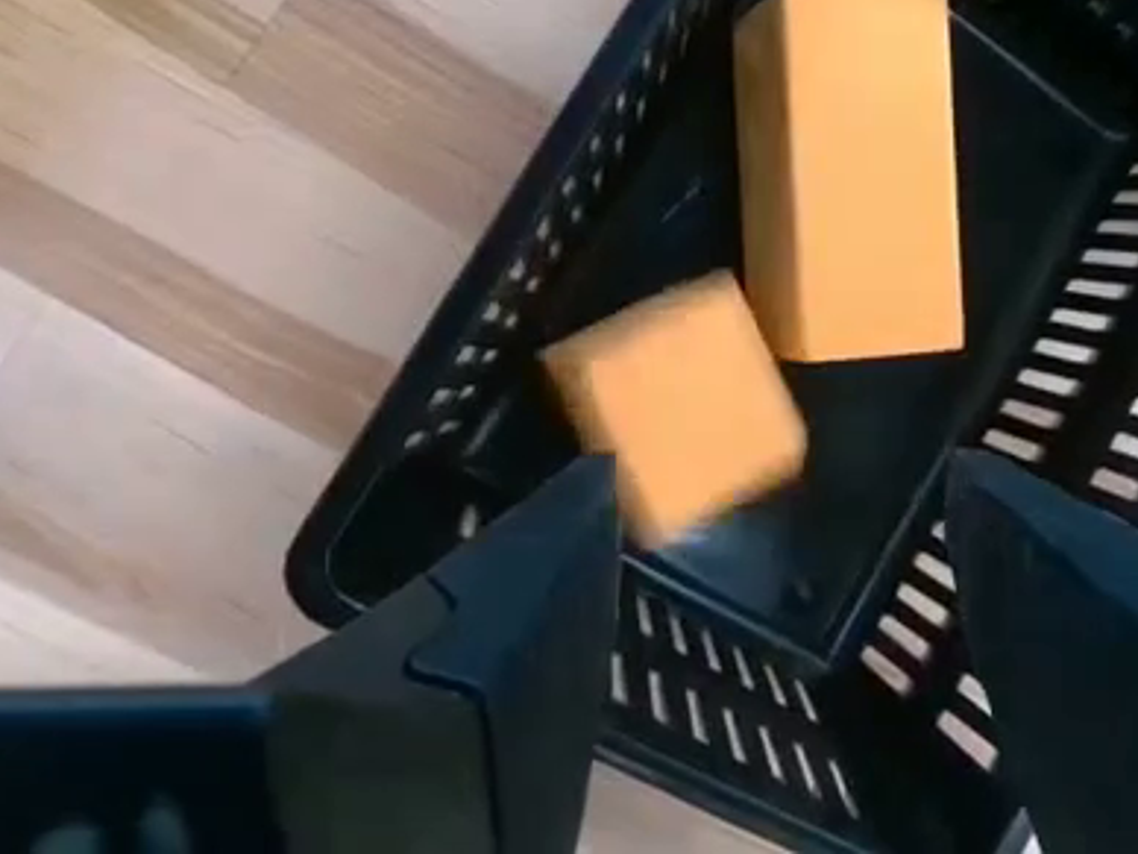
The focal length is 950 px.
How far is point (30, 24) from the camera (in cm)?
15.3
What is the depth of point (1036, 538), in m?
0.082
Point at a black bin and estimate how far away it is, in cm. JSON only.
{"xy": [1127, 300], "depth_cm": 17.6}
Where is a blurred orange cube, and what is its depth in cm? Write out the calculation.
Location: (684, 397)
Edges: (630, 306), (729, 505)
Span in the image = sqrt((729 - 630)^2 + (505 - 306)^2) = 222 px
Physical span ≈ 3.6 cm
Distance from the camera = focal length * physical span / span in the image = 950 * 3.6 / 222 = 15.4 cm
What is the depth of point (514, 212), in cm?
11.9
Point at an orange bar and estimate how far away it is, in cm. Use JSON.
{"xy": [849, 168], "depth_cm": 15.3}
